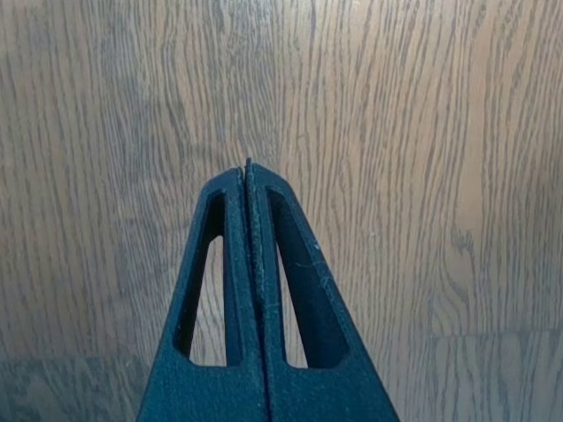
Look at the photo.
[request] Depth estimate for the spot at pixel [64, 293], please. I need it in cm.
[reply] Roughly 45.1 centimeters.
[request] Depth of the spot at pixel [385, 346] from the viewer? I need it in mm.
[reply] That's 505 millimeters.
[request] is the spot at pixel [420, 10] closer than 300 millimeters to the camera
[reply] No.
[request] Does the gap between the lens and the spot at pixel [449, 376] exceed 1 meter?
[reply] No.
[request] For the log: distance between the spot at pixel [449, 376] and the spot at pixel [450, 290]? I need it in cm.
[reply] Best guess: 8.7 centimeters.
